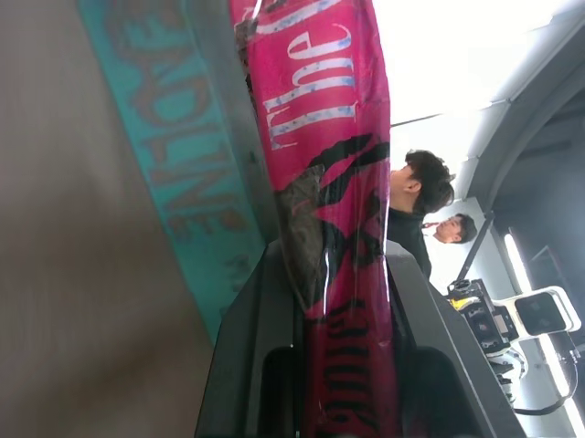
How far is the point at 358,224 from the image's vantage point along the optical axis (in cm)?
6.3

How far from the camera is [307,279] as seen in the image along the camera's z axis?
65 millimetres

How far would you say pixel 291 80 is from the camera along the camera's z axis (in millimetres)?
67

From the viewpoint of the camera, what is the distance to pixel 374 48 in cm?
6.5

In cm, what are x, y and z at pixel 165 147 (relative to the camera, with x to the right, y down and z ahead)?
(-4.1, -2.5, 11.9)

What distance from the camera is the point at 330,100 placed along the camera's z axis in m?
0.064

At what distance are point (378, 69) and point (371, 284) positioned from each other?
0.126 feet

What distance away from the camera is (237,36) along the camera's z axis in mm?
70

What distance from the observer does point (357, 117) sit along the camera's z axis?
64mm

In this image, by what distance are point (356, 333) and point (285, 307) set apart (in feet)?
0.044

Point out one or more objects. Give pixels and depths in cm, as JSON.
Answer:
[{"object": "pink cover", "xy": [333, 220], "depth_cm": 6.3}]

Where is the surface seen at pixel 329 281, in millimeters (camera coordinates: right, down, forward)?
(7, 10, 64)

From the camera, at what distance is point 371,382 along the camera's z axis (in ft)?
0.210

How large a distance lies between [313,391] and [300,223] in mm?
31
